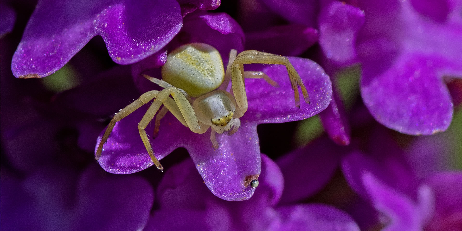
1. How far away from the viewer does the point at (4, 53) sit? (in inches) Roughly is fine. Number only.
2
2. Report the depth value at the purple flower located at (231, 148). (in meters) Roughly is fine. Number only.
0.04
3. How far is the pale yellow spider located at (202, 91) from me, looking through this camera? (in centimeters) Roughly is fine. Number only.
4
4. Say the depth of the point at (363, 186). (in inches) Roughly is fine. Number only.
2
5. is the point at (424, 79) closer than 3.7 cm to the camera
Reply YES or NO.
NO
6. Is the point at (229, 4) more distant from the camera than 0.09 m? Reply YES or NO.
NO
